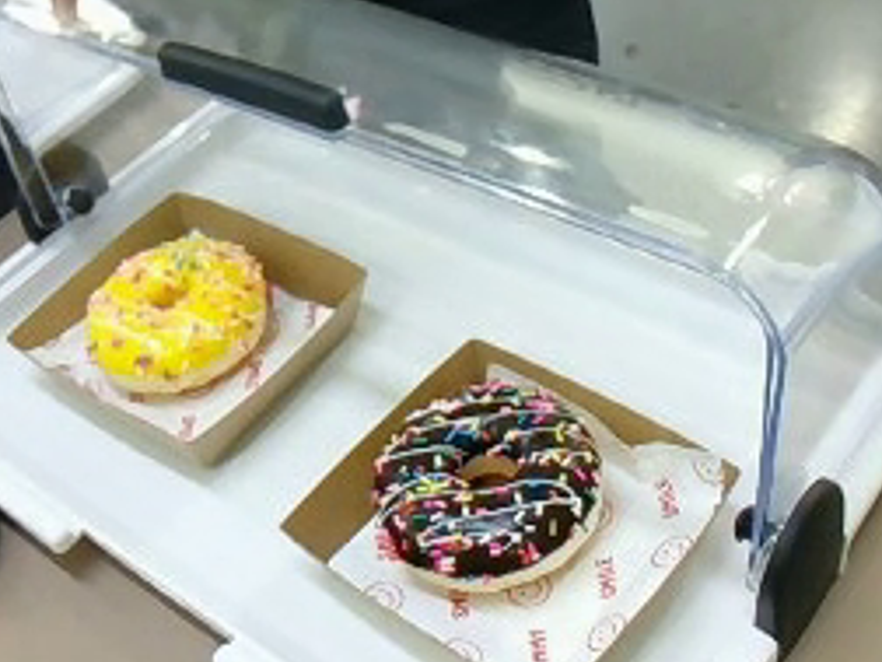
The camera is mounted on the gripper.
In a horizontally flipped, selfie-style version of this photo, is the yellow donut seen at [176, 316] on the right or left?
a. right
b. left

a.

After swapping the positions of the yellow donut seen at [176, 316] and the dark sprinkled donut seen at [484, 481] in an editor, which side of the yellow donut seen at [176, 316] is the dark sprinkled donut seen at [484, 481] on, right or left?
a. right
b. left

b.

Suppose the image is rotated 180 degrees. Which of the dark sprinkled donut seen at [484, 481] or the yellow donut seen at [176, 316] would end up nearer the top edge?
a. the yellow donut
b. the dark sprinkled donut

b.

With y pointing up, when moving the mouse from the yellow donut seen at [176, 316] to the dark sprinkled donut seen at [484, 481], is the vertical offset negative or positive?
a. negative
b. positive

a.

